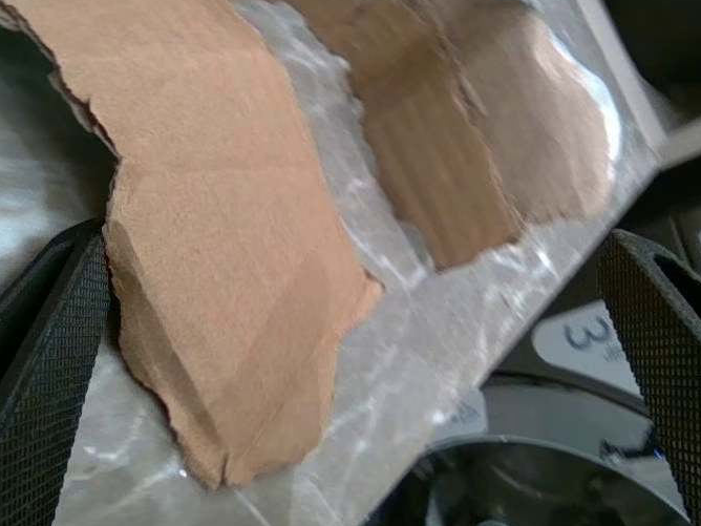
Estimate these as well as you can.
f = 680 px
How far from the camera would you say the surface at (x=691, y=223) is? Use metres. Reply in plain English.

In camera coordinates, the surface at (x=691, y=223) has a depth of 0.56 metres.

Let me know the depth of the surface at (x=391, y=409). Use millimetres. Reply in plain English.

Along the camera's viewing axis, the surface at (x=391, y=409) is 154 millimetres out.

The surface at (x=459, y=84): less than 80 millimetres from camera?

no

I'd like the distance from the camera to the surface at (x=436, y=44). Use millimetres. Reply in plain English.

The camera is separated from the surface at (x=436, y=44) by 177 millimetres.

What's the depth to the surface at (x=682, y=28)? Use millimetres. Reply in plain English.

Seen from the camera, the surface at (x=682, y=28) lies at a depth of 610 millimetres.

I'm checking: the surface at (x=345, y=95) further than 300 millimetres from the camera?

no

